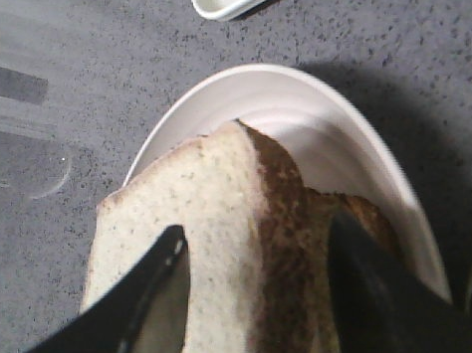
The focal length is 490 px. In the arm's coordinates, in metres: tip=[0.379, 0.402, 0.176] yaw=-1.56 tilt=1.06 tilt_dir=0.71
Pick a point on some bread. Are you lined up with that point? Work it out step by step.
Bread: pixel (228, 184)
Going straight down, the gripper lands at: (294, 259)
Error right in the picture ≈ -0.027 m
Error up in the picture ≈ 0.025 m
Picture right, in the arm's axes = (cos(yaw), sin(yaw)) = (cos(-1.56), sin(-1.56)) = (0.011, -1.000)
Picture up, in the arm's axes = (-sin(yaw), cos(yaw)) = (1.000, 0.011)
Move = error right · picture right + error up · picture up = -0.027 · (0.011, -1.000) + 0.025 · (1.000, 0.011) = (0.025, 0.027) m
New position = tip + move = (0.379, 0.402) + (0.025, 0.027) = (0.404, 0.429) m
Distance to move = √(0.025² + 0.027²) = 0.037 m
Lined up (within 0.02 m)? 0.037 ≥ 0.02, so no
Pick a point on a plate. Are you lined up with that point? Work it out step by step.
Plate: pixel (339, 153)
Going straight down, the gripper lands at: (294, 259)
Error right in the picture ≈ -0.017 m, ignoring height (the point only appears right of the landing spot because of the viewpoint)
Error up in the picture ≈ 0.040 m
Picture right, in the arm's axes = (cos(yaw), sin(yaw)) = (cos(-1.56), sin(-1.56)) = (0.011, -1.000)
Picture up, in the arm's axes = (-sin(yaw), cos(yaw)) = (1.000, 0.011)
Move = error right · picture right + error up · picture up = -0.017 · (0.011, -1.000) + 0.040 · (1.000, 0.011) = (0.040, 0.017) m
New position = tip + move = (0.379, 0.402) + (0.040, 0.017) = (0.419, 0.419) m
Distance to move = √(0.040² + 0.017²) = 0.043 m
Lined up (within 0.02 m)? 0.043 ≥ 0.02, so no
